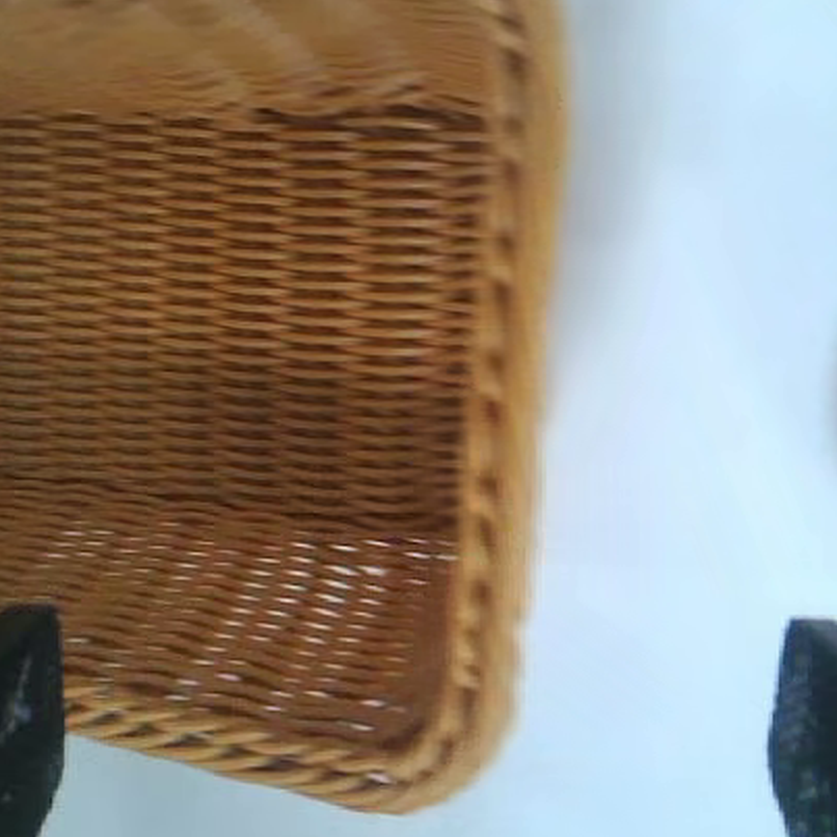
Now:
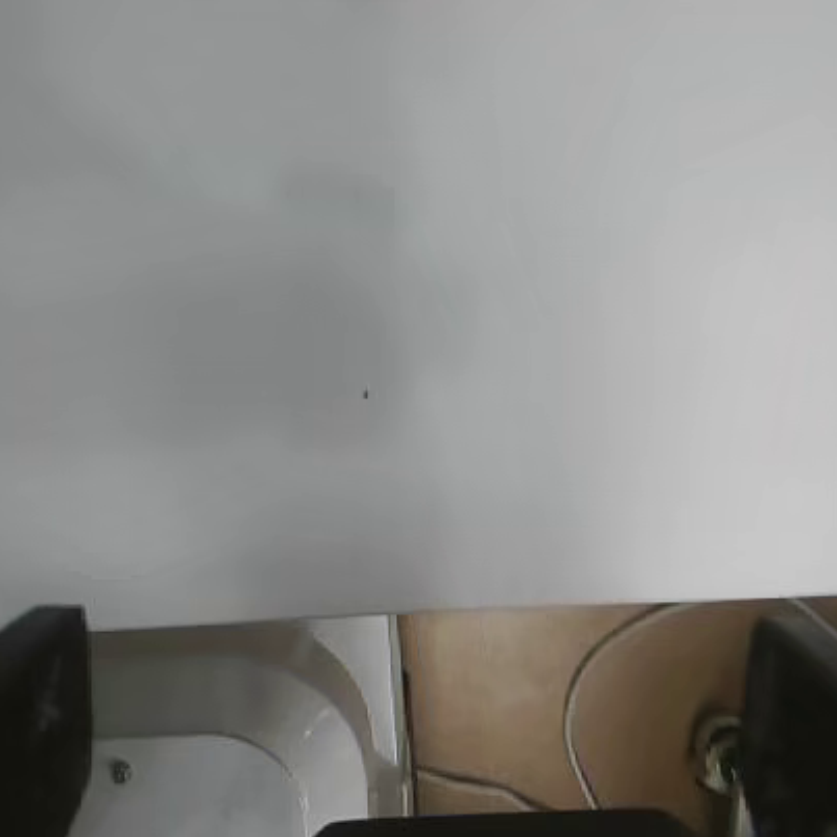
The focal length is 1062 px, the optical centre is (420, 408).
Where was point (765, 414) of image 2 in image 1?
out of view
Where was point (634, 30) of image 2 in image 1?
out of view
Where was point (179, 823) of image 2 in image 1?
out of view
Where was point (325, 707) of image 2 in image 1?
out of view
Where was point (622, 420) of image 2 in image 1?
out of view
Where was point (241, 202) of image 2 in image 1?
out of view
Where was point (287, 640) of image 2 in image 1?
out of view
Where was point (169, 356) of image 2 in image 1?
out of view
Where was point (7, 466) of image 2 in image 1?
out of view
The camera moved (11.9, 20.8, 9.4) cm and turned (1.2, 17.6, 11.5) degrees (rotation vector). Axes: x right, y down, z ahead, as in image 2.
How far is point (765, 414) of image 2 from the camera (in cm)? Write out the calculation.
Same point in image 1: out of view, so can't triangulate
Estimated depth ≈ 24.5 cm
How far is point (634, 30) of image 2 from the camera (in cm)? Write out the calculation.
Same point in image 1: out of view, so can't triangulate
Estimated depth ≈ 22.9 cm
